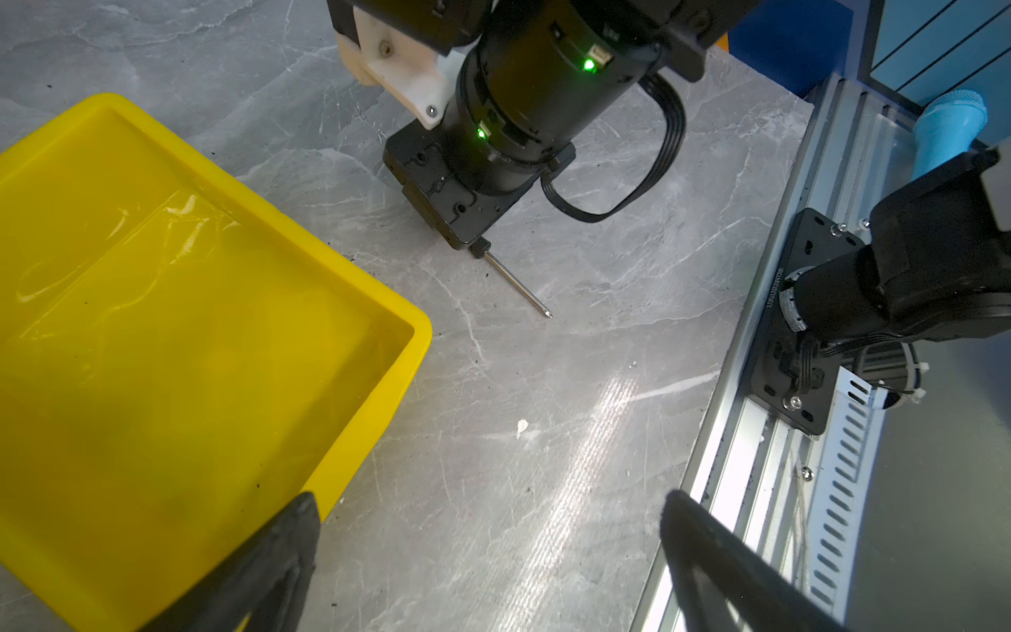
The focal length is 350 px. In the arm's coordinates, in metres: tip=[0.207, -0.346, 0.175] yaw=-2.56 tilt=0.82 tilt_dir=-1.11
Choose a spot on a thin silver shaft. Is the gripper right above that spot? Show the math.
Thin silver shaft: at (516, 285)
Spot straight below the gripper: (462, 473)
Gap right in the image ≈ 0.040 m
Gap up in the image ≈ 0.130 m
Image right, in the arm's axes = (cos(yaw), sin(yaw)) = (cos(-2.56), sin(-2.56)) = (-0.836, -0.549)
Image up, in the arm's axes = (-sin(yaw), cos(yaw)) = (0.549, -0.836)
Move = gap right × image right + gap up × image up = 0.040 × (-0.836, -0.549) + 0.130 × (0.549, -0.836) = (0.038, -0.131) m
New position = tip + move = (0.207, -0.346) + (0.038, -0.131) = (0.245, -0.477) m
Distance to move = √(0.038² + (-0.131)²) = 0.136 m
Lined up (within 0.02 m)? 0.136 ≥ 0.02, so no
